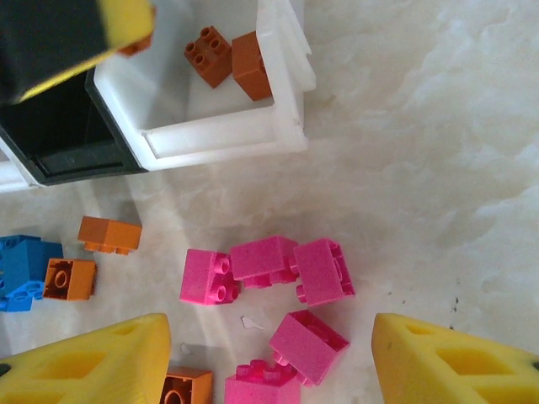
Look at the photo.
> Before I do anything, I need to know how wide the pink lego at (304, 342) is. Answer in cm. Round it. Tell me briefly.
The pink lego at (304, 342) measures 3cm across.
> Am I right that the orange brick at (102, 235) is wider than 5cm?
Nope.
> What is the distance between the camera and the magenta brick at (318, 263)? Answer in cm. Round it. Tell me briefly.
The magenta brick at (318, 263) lies at roughly 17cm from the camera.
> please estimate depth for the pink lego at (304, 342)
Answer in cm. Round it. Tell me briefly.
The pink lego at (304, 342) is at a depth of 16cm.
